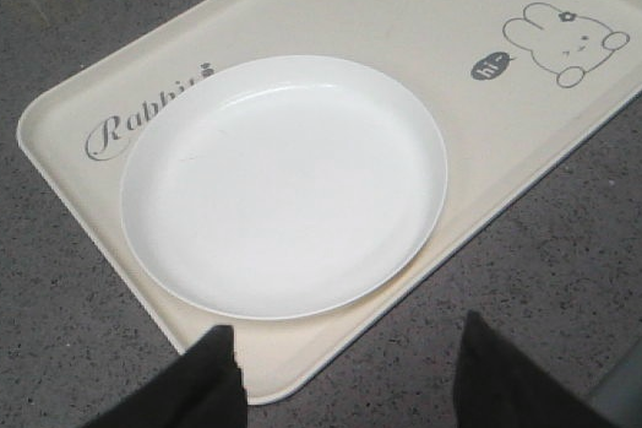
Question: How wide does the plate located at (284,187) measure? Answer in a sentence.
Answer: It measures about 7.2 inches.

Question: camera to the tray located at (521,55) distance pls
Tell me briefly.
Answer: Roughly 15.8 inches from the viewpoint.

